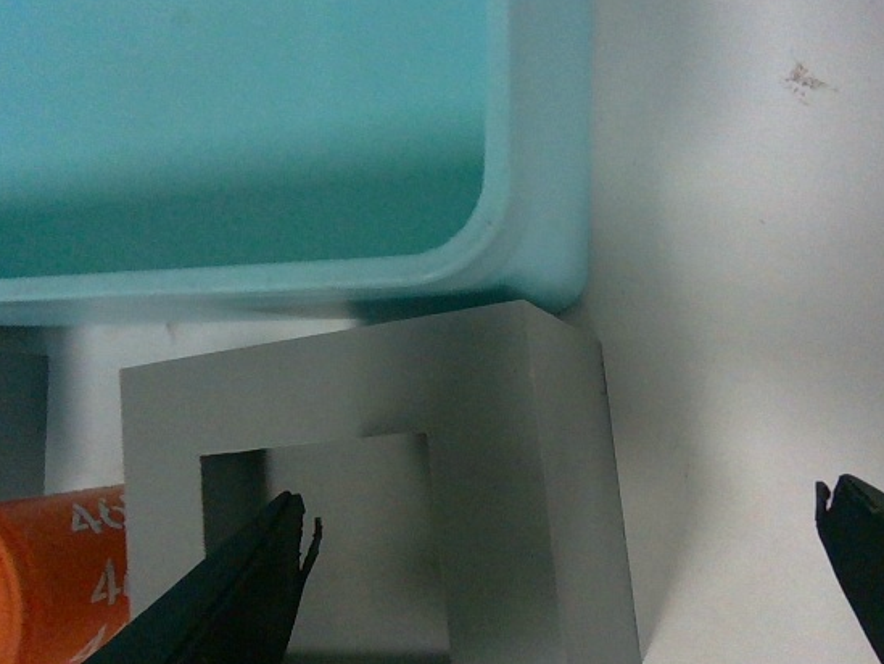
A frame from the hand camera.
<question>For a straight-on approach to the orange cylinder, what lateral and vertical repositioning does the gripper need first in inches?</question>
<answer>4.2 inches left, 1.9 inches down</answer>
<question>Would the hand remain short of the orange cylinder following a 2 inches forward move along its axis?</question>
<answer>no</answer>
